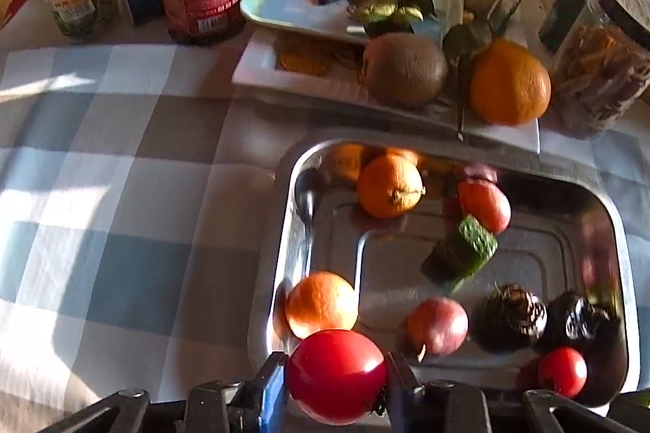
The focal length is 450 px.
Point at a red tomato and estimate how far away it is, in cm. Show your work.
Position in the image: (336, 375)
Edge pixels: (336, 329), (336, 425)
Span in the image = 425 - 329 = 96 px
Physical span ≈ 3.1 cm
Depth = focal length · physical span / span in the image = 450 · 3.1 / 96 = 14.5 cm
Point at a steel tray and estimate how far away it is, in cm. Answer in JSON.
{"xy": [587, 268], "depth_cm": 30.1}
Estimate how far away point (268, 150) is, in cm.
31.7
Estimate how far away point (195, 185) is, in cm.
30.3
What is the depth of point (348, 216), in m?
0.304
